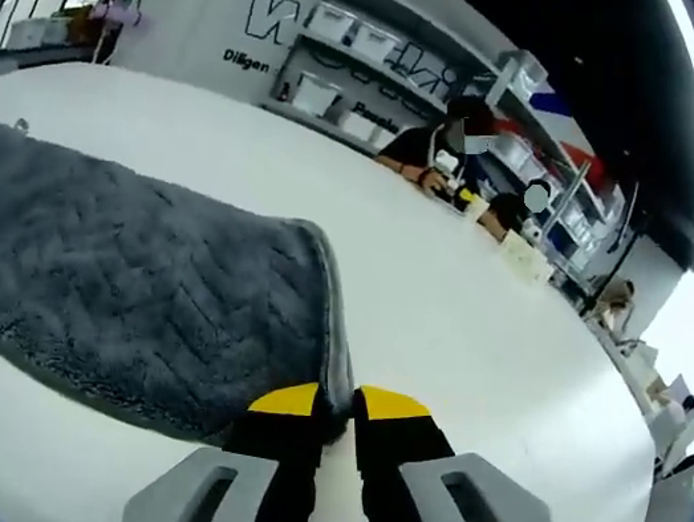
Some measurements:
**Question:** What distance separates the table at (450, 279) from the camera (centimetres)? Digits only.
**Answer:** 34.1

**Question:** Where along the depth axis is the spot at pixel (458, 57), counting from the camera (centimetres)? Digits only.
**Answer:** 181.9

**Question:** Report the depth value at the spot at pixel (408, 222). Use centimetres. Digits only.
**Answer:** 44.8

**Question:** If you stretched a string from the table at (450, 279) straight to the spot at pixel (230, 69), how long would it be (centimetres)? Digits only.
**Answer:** 257.1

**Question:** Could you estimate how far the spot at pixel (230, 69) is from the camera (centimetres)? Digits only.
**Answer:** 188.9

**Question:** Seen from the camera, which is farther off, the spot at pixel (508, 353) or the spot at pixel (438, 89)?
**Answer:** spot at pixel (438, 89)

